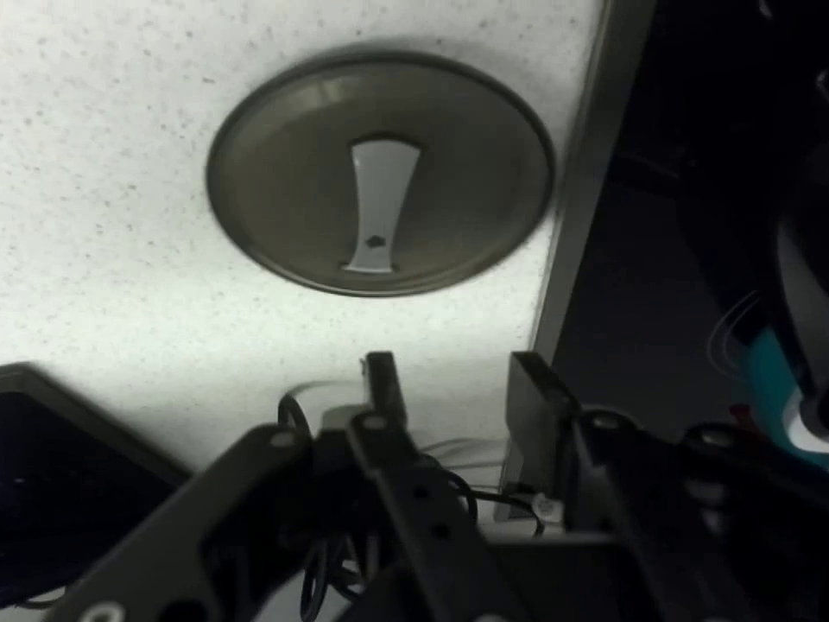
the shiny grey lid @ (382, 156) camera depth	189 mm
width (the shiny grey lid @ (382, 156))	112 mm
